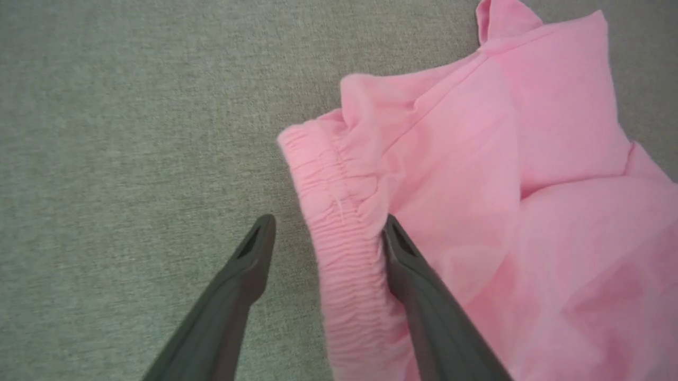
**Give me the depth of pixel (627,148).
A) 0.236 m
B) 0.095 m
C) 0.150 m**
C)

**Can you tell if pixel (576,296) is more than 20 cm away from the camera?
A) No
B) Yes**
A)

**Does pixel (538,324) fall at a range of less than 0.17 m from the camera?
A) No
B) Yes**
B)

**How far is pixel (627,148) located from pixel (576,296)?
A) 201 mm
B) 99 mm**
B)

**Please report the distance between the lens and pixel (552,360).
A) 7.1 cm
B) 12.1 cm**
B)

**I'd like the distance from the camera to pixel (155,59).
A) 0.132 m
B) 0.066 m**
A)

